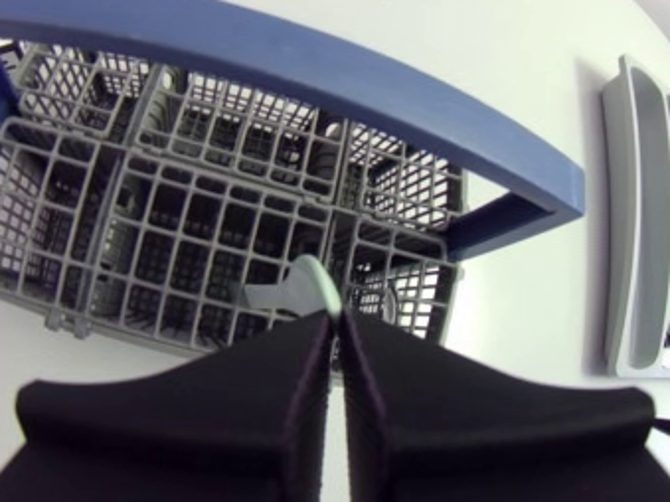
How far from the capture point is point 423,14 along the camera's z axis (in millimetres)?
380

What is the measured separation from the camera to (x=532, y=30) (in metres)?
0.432

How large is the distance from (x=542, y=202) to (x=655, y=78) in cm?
49.0

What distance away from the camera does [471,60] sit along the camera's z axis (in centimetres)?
38.9

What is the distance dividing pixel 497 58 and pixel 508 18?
0.230ft

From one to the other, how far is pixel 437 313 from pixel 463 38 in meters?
0.312

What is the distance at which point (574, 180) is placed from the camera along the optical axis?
12.4 cm

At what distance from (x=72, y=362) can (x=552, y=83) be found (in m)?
0.514

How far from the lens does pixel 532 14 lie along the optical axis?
43.9 cm

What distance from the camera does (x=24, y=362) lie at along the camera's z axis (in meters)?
0.238

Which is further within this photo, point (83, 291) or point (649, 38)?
point (649, 38)

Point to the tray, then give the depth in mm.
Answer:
(635, 220), 373 mm

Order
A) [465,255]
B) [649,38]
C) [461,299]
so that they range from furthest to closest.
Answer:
1. [649,38]
2. [461,299]
3. [465,255]

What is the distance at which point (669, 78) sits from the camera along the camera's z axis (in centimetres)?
54.8

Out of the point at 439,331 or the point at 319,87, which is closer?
the point at 319,87

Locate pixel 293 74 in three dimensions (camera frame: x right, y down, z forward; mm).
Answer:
(-9, -37, 88)

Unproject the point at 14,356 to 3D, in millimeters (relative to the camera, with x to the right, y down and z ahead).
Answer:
(-209, 76, 235)

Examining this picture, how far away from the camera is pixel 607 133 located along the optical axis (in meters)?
0.437

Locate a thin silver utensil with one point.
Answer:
(311,285)
